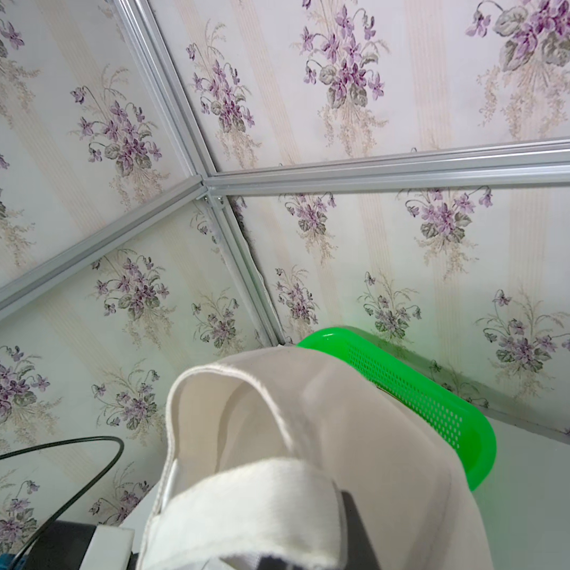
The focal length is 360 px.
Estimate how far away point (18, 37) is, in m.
0.47
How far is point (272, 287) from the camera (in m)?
0.82
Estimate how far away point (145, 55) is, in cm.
57.0
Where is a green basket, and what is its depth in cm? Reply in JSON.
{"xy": [453, 415], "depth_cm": 50.3}
